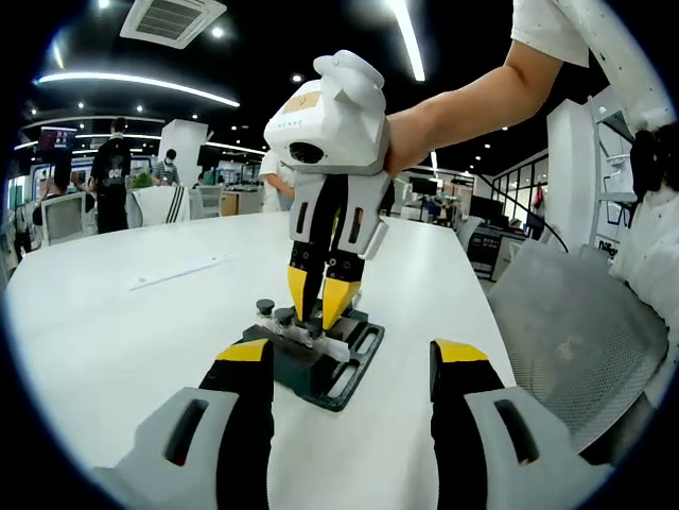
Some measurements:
How do pixel column 381, row 196 and the vise at column 340, row 372 compare, which is closer to the camera?
The nearer one is pixel column 381, row 196.
Could you work out the distance between the vise at column 340, row 372 and pixel column 497, row 92?
I get 33.3 cm.
Out of pixel column 497, row 92 and pixel column 245, row 320, which is closer in?
Pixel column 497, row 92 is closest.
is pixel column 230, row 164 behind pixel column 342, row 74 depth-wise
Yes or no?
yes
need distance pixel column 174, row 135 to pixel column 342, row 74
Around 620.8 cm, point to point.
Find the distance between pixel column 174, row 135 and the camera.
Close to 376.4 cm.
Along the viewing direction, how far away is pixel column 255, row 157?
566.8 cm, roughly.
